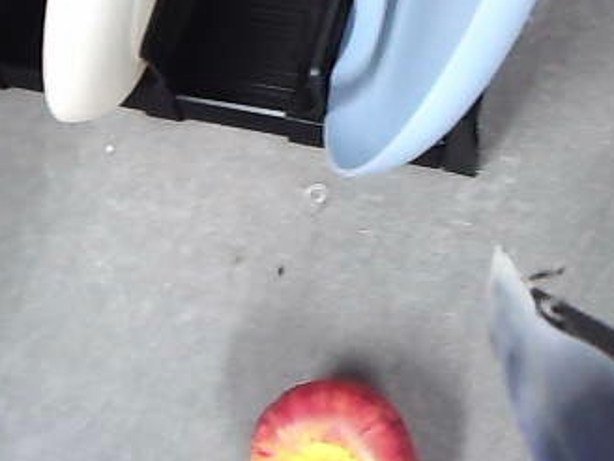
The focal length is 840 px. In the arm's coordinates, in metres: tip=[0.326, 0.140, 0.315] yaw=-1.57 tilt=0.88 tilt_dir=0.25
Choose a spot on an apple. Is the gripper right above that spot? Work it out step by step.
Apple: at (330, 450)
Spot straight below the gripper: (368, 458)
Offset right in the picture ~ -0.015 m
Offset up in the picture ~ 0.003 m
Picture right, in the arm's axes = (cos(yaw), sin(yaw)) = (cos(-1.57), sin(-1.57)) = (0.001, -1.000)
Picture up, in the arm's axes = (-sin(yaw), cos(yaw)) = (1.000, 0.001)
Move = offset right * picture right + offset up * picture up = -0.015 * (0.001, -1.000) + 0.003 * (1.000, 0.001) = (0.003, 0.015) m
New position = tip + move = (0.326, 0.140) + (0.003, 0.015) = (0.329, 0.155) m
Distance to move = sqrt(0.003**2 + 0.015**2) = 0.015 m
Lined up (within 0.02 m)? 0.015 < 0.02, so yes
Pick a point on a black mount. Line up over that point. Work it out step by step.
Black mount: at (248, 25)
Spot straight below the gripper: (368, 458)
Offset right in the picture ~ -0.053 m
Offset up in the picture ~ 0.241 m
Picture right, in the arm's axes = (cos(yaw), sin(yaw)) = (cos(-1.57), sin(-1.57)) = (0.001, -1.000)
Picture up, in the arm's axes = (-sin(yaw), cos(yaw)) = (1.000, 0.001)
Move = offset right * picture right + offset up * picture up = -0.053 * (0.001, -1.000) + 0.241 * (1.000, 0.001) = (0.241, 0.053) m
New position = tip + move = (0.326, 0.140) + (0.241, 0.053) = (0.567, 0.193) m
Distance to move = sqrt(0.241**2 + 0.053**2) = 0.247 m
Lined up already (within 0.02 m)? 0.247 >= 0.02, so no
